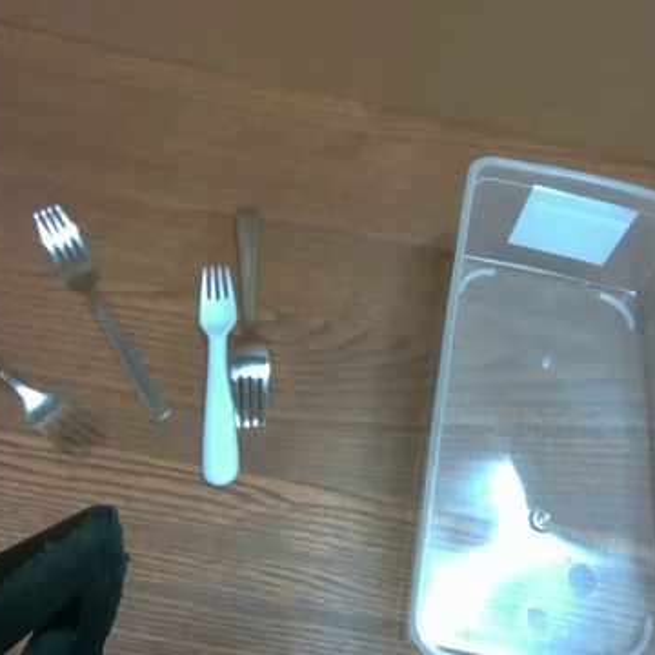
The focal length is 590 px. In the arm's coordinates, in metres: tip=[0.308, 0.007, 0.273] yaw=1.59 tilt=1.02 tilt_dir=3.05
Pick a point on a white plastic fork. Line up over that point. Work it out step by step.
White plastic fork: at (219, 302)
Where the gripper would land: (325, 645)
Offset right in the image ≈ -0.094 m
Offset up in the image ≈ 0.218 m
Image right, in the arm's axes = (cos(yaw), sin(yaw)) = (cos(1.59), sin(1.59)) = (-0.019, 1.000)
Image up, in the arm's axes = (-sin(yaw), cos(yaw)) = (-1.000, -0.019)
Move = offset right × image right + offset up × image up = -0.094 × (-0.019, 1.000) + 0.218 × (-1.000, -0.019) = (-0.216, -0.098) m
Goal = tip + move = (0.308, 0.007) + (-0.216, -0.098) = (0.092, -0.091) m
Length of the move = √((-0.216)² + (-0.098)²) = 0.237 m
Lined up to begin with (within 0.02 m)? 0.237 ≥ 0.02, so no
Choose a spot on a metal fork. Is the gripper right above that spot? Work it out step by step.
Metal fork: at (60, 237)
Where the gripper would land: (325, 645)
Offset right in the image ≈ -0.213 m
Offset up in the image ≈ 0.258 m
Image right, in the arm's axes = (cos(yaw), sin(yaw)) = (cos(1.59), sin(1.59)) = (-0.019, 1.000)
Image up, in the arm's axes = (-sin(yaw), cos(yaw)) = (-1.000, -0.019)
Move = offset right × image right + offset up × image up = -0.213 × (-0.019, 1.000) + 0.258 × (-1.000, -0.019) = (-0.254, -0.218) m
Goal = tip + move = (0.308, 0.007) + (-0.254, -0.218) = (0.054, -0.211) m
Length of the move = √((-0.254)² + (-0.218)²) = 0.335 m
Lined up (within 0.02 m)? 0.335 ≥ 0.02, so no
